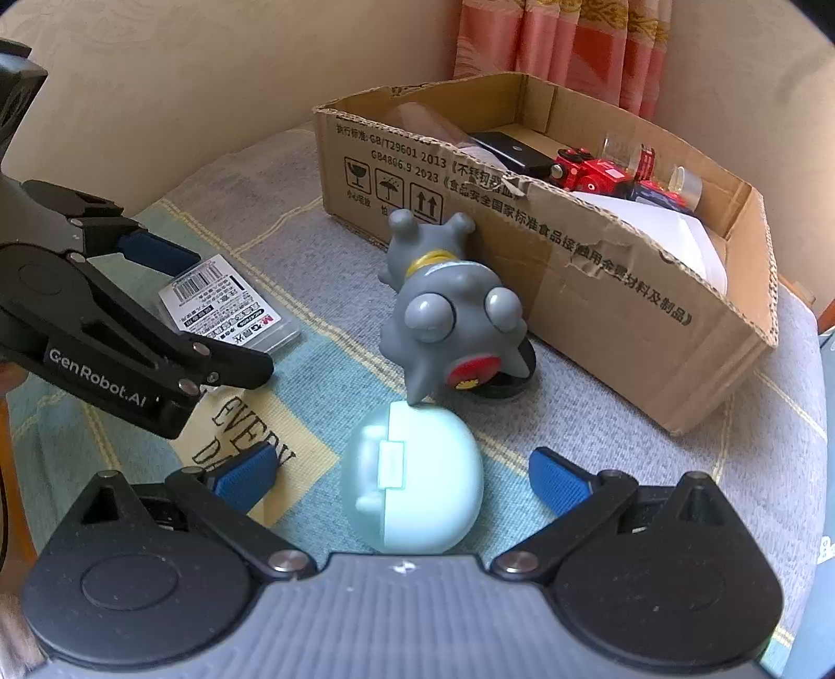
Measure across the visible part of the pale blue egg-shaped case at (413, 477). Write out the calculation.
Actual size: about 5.0 cm
Opposite edges: (341, 477), (483, 477)
Size in pixels = 483 - 341 = 142 px
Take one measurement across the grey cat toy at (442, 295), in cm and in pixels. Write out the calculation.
Actual size: about 6.8 cm
Opposite edges: (426, 224), (465, 389)
Size in pixels = sqrt((465 - 426)^2 + (389 - 224)^2) = 170 px
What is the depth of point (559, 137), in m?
0.314
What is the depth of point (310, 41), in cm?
29.7
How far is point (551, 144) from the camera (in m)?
0.312
